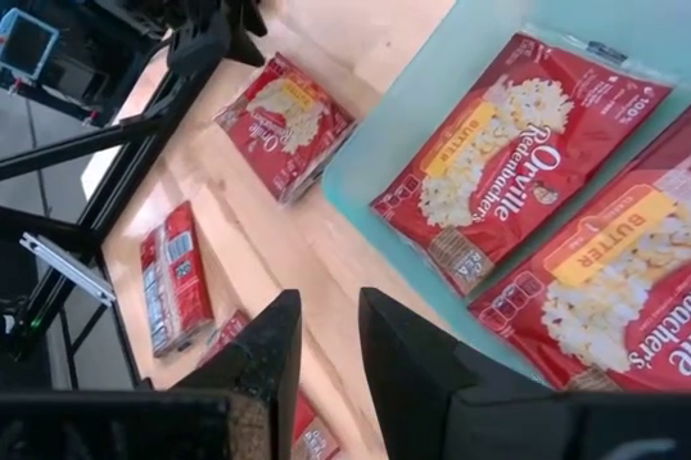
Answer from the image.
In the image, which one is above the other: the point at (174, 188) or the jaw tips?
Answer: The point at (174, 188)
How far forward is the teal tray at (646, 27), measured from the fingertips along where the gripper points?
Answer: About 16.8cm
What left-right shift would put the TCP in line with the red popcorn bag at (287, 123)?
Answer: 1.1cm to the left
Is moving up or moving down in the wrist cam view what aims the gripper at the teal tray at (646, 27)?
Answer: Up
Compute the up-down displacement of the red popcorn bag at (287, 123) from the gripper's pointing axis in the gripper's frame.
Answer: 1.4cm up
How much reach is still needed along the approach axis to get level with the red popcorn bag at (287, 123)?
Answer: About 32.6cm
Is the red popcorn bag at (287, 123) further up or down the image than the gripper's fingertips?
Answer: Up
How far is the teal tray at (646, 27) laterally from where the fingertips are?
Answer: 19.5cm to the right
